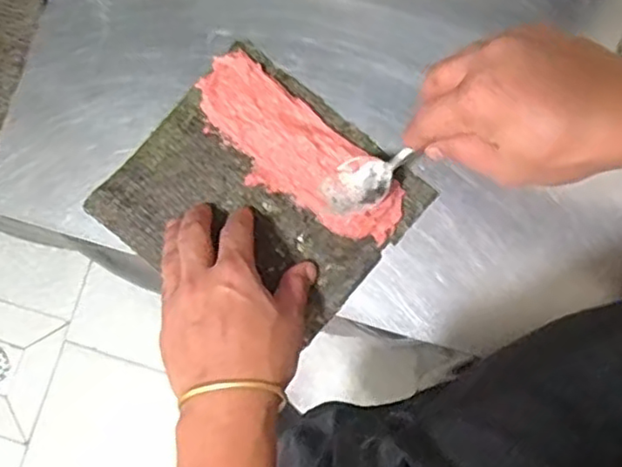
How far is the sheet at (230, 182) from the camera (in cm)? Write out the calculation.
Edges: (162, 121), (358, 285)
True size ≈ 19.4 cm
Apparent size = √((358 - 162)² + (285 - 121)²) = 256 px
Focal length ≈ 660 px
Depth = focal length × true size / apparent size = 660 × 19.4 / 256 = 50.0 cm
